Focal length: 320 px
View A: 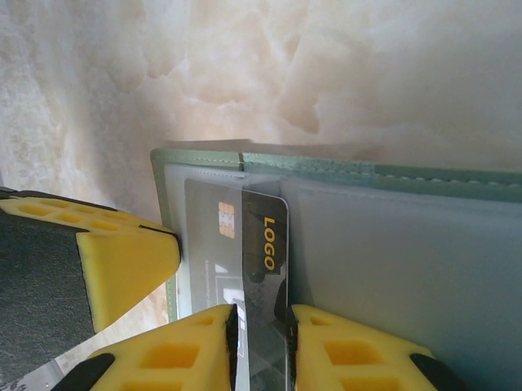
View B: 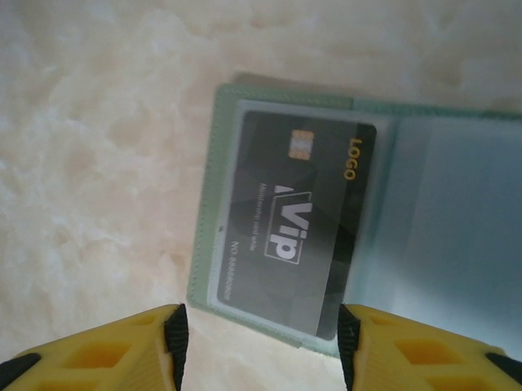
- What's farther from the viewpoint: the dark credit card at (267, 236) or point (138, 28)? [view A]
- Point (138, 28) is the farther one.
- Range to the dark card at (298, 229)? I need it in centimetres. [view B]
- The depth is 12.8 cm.
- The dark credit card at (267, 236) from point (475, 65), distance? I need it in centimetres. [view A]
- Looks like 6.3 cm.
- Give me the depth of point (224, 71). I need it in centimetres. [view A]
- Its depth is about 10.1 cm.
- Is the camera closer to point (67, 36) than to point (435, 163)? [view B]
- No
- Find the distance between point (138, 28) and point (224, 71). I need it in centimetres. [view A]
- Looks like 5.8 cm.
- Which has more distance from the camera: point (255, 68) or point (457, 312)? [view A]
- Point (255, 68) is the more distant one.
